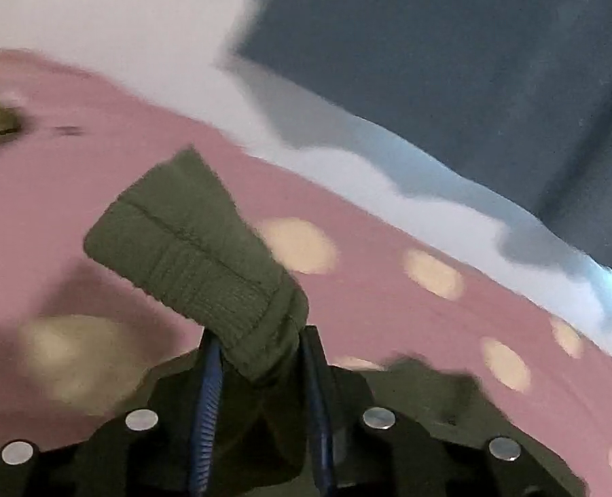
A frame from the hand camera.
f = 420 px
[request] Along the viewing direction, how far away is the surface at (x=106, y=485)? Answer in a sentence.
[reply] It's roughly 0.057m from the lens.
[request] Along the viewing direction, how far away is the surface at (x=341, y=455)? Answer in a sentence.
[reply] It's roughly 0.075m from the lens.
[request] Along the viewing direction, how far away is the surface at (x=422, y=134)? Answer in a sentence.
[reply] It's roughly 0.721m from the lens.
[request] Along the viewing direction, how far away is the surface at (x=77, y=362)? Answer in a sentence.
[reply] It's roughly 0.291m from the lens.
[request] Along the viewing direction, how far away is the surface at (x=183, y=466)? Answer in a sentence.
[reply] It's roughly 0.068m from the lens.
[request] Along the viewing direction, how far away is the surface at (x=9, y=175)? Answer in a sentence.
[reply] It's roughly 0.398m from the lens.
